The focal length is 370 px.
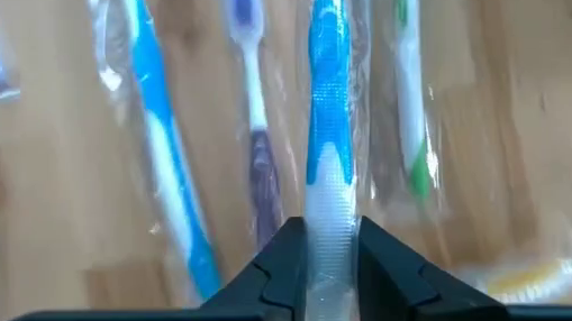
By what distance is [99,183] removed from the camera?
0.534 ft

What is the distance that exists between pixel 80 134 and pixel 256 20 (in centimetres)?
9.3

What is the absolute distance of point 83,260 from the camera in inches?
6.42

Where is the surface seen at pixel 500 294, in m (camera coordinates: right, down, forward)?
(0.081, 0.051, 0.133)

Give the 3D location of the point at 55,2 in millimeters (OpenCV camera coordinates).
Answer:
(-104, -71, 167)

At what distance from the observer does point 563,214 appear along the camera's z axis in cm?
13.1

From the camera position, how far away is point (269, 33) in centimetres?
15.0

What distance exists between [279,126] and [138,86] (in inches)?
2.46

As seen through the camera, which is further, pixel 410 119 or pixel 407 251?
pixel 410 119

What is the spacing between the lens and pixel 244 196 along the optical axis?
149 millimetres

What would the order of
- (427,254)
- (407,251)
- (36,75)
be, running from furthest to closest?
1. (36,75)
2. (427,254)
3. (407,251)

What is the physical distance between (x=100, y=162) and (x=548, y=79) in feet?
0.609

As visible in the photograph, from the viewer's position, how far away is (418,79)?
5.47 inches

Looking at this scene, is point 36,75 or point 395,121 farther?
point 36,75

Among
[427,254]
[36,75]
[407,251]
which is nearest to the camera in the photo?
[407,251]

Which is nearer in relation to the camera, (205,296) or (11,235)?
(205,296)

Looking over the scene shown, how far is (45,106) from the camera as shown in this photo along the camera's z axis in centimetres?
16.8

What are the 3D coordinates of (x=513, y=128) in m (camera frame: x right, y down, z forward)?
(0.086, -0.012, 0.135)

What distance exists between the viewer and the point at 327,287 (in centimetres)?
9.5

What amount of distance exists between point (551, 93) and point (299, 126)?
96mm

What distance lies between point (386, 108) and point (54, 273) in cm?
16.2

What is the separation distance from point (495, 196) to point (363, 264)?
0.269ft

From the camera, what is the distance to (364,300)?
0.082 m
